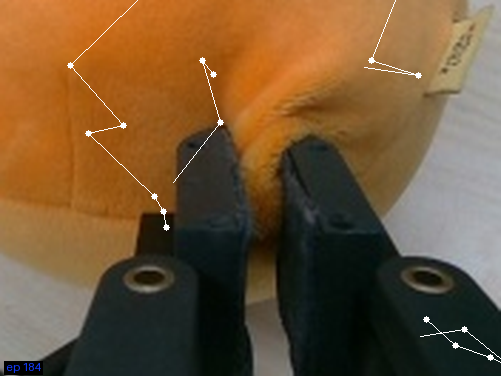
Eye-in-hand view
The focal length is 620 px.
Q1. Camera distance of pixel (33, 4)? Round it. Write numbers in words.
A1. eleven centimetres

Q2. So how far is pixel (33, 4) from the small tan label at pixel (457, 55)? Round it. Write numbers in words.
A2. eight centimetres

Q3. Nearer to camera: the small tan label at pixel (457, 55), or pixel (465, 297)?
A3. pixel (465, 297)

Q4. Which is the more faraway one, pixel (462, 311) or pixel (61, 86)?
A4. pixel (61, 86)

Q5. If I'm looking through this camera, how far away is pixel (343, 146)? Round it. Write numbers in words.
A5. ten centimetres

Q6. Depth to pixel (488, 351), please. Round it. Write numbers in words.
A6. six centimetres

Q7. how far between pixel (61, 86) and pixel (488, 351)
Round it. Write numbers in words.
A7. nine centimetres

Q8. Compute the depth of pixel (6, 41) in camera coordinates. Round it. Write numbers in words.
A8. eleven centimetres

